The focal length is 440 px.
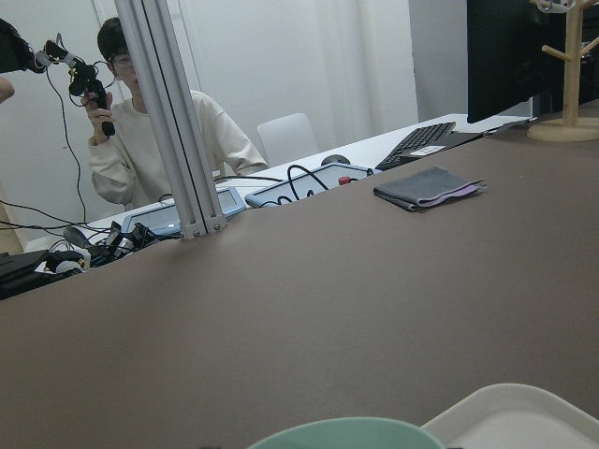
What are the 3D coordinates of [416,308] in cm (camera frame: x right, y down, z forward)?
(10.7, 7.5, 40.1)

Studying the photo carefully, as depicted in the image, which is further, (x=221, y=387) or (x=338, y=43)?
(x=338, y=43)

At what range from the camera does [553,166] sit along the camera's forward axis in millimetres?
682

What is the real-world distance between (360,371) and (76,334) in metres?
0.32

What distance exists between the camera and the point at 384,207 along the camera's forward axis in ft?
2.13

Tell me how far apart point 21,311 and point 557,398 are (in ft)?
1.92

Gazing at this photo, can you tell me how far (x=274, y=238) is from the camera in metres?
0.61

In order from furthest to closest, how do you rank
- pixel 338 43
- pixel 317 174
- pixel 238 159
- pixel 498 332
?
pixel 338 43
pixel 238 159
pixel 317 174
pixel 498 332

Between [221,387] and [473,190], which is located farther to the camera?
[473,190]

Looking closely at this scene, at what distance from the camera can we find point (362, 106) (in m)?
2.70

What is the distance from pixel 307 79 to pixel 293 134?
0.60 meters

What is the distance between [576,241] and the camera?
0.46 meters

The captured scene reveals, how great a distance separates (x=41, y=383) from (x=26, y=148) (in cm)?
219.1

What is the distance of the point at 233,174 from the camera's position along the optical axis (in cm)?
167.7

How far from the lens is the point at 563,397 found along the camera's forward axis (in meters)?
0.28

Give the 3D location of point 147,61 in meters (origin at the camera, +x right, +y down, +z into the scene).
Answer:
(-0.202, -0.220, 0.575)

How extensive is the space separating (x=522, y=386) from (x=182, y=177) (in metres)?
0.51

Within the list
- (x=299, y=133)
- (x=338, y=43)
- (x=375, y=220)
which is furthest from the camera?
(x=338, y=43)

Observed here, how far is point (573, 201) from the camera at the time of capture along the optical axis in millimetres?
547

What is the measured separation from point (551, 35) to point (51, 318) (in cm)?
115.2

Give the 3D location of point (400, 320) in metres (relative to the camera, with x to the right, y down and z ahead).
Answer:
(0.089, 0.083, 0.389)

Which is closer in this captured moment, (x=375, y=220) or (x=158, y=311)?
(x=158, y=311)

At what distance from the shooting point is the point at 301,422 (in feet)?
0.99
